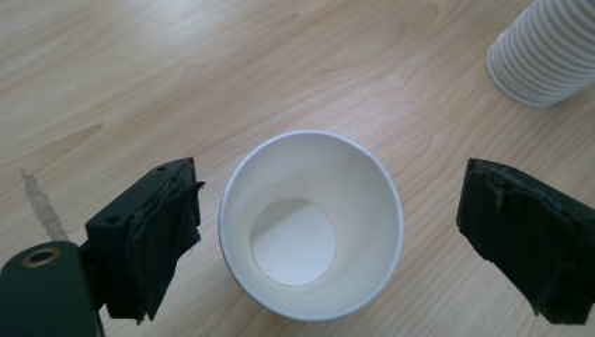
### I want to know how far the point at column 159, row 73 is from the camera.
22.3 cm.

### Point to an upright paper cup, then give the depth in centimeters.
column 312, row 223, 19.4 cm

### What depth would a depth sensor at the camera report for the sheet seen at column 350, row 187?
Can't see any sheet.

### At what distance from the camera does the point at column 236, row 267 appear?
10.8 cm.

